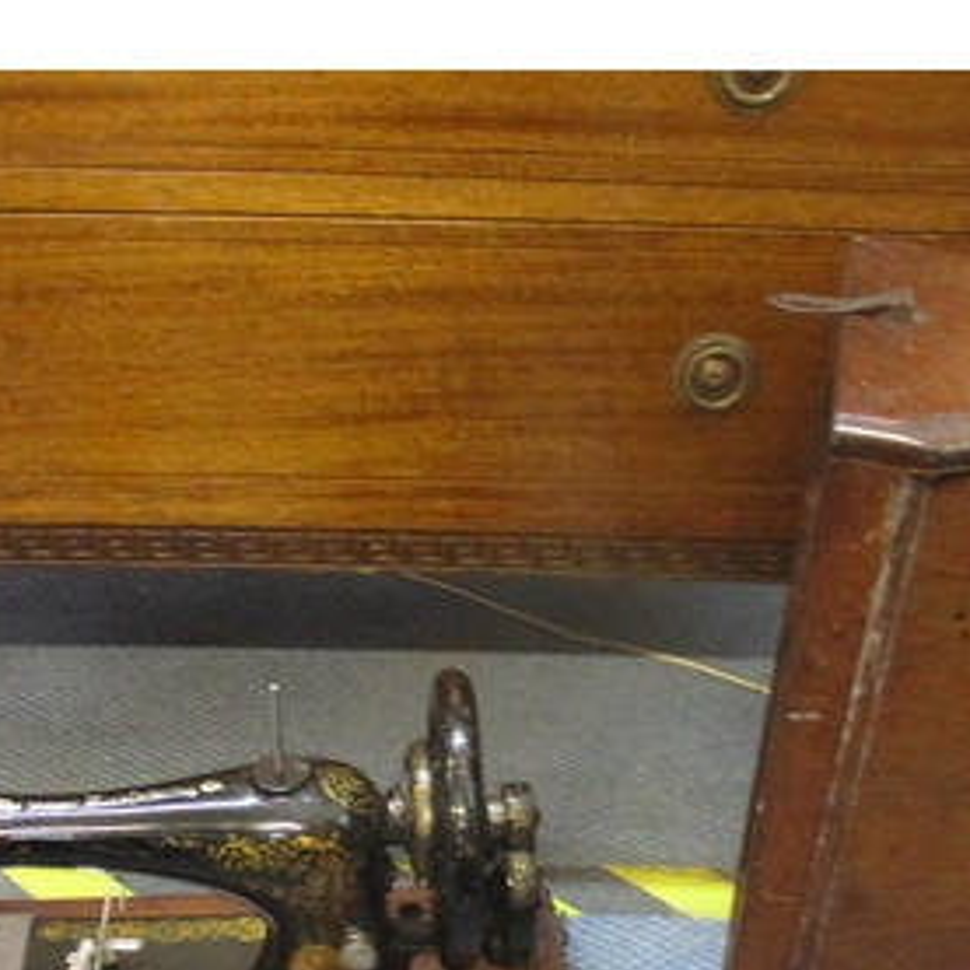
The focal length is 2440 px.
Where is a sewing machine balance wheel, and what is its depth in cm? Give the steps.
Location: (474, 842)
Edges: (446, 670), (495, 964)
Apparent size = sqrt((495 - 446)^2 + (964 - 670)^2) = 298 px
Actual size: about 16.0 cm
Depth = focal length * actual size / apparent size = 2440 * 16.0 / 298 = 131.0 cm
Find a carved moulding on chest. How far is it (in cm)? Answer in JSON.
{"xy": [260, 544], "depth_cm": 155.8}
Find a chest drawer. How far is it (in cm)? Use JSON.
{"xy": [225, 372], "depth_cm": 148.6}
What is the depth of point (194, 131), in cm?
139.2
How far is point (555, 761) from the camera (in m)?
1.800
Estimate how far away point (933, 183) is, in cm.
142.2
